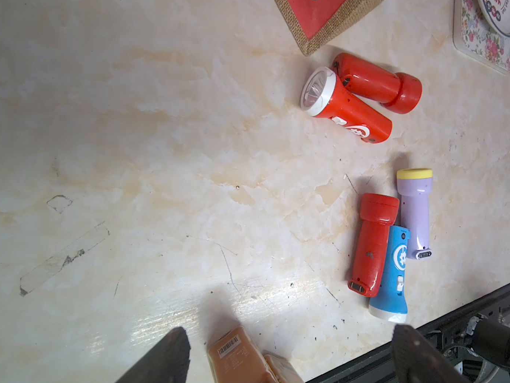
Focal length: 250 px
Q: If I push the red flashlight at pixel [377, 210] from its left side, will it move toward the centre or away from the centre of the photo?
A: away from the centre
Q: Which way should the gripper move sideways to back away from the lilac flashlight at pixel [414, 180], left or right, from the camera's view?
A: left
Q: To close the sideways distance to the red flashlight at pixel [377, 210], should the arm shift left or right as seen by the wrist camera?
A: right
